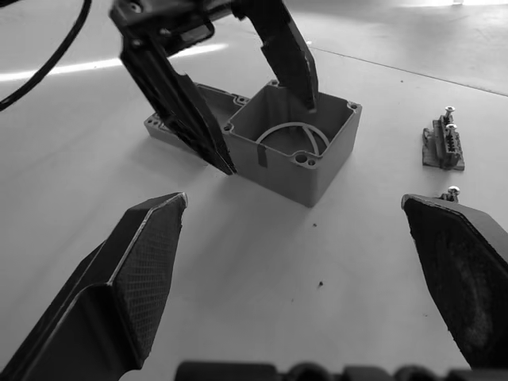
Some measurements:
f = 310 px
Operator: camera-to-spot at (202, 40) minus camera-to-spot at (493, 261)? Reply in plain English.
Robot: Along the optical axis, the spot at (202, 40) lies beyond the spot at (493, 261) by 4.2 inches.
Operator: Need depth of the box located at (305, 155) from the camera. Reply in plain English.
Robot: From the viewpoint of this photo, the box located at (305, 155) is 7.6 inches away.
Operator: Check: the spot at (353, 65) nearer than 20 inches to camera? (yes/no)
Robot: Yes
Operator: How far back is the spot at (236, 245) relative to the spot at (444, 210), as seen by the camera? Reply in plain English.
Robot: The spot at (236, 245) is farther from the camera than the spot at (444, 210) by 4.7 inches.
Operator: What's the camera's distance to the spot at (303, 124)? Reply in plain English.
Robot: The distance between the lens and the spot at (303, 124) is 9.7 inches.
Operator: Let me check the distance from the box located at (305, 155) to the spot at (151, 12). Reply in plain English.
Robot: The estimated distance from the spot at (151, 12) to the box located at (305, 155) is 4.4 inches.
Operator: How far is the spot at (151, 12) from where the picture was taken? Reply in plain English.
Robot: As far as I can tell, the spot at (151, 12) is 5.4 inches from the camera.
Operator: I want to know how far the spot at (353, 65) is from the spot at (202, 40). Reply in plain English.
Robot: The 3D distance between the spot at (353, 65) and the spot at (202, 40) comes to 8.2 inches.
